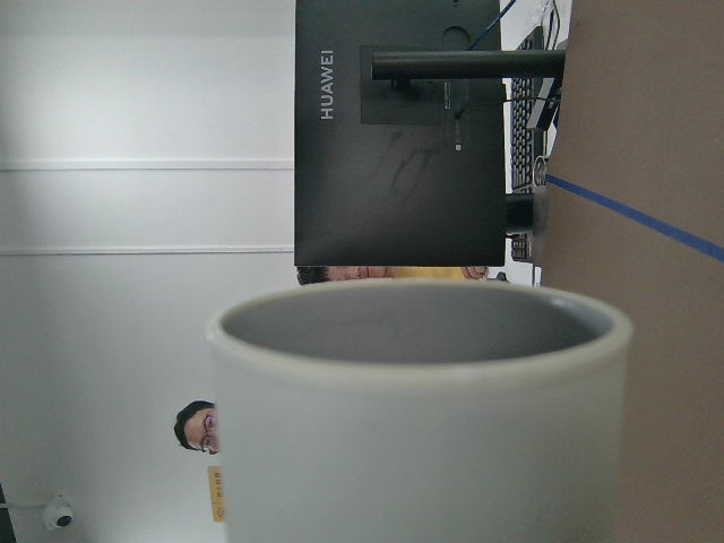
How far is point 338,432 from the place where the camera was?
82 mm

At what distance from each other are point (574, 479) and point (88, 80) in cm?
276.4

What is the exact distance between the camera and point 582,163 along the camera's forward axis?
1.937ft

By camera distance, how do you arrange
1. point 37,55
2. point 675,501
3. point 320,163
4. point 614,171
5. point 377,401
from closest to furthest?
point 377,401 → point 675,501 → point 614,171 → point 320,163 → point 37,55

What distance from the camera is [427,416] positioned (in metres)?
0.081

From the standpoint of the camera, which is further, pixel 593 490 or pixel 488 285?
pixel 488 285

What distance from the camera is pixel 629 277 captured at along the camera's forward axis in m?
0.500

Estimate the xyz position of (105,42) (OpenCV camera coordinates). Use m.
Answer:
(-1.151, -1.016, 2.331)

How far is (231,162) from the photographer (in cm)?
252.7

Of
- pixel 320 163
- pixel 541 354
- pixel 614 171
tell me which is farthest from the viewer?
pixel 320 163

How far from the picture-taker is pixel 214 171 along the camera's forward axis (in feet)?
8.321

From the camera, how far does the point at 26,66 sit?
2329mm

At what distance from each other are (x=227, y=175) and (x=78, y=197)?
2.353 ft

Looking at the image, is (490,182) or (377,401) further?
(490,182)

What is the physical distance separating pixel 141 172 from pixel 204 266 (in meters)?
0.539

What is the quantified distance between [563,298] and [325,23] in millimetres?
739

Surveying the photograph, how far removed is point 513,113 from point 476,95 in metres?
0.308

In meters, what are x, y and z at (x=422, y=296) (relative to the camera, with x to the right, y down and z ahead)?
(0.017, 0.008, 0.150)

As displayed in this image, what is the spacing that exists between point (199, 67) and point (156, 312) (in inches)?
48.79

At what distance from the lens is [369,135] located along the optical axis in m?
0.768

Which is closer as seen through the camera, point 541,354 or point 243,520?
point 243,520

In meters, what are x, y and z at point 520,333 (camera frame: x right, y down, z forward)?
(0.044, 0.018, 0.146)

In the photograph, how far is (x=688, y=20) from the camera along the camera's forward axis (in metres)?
0.406
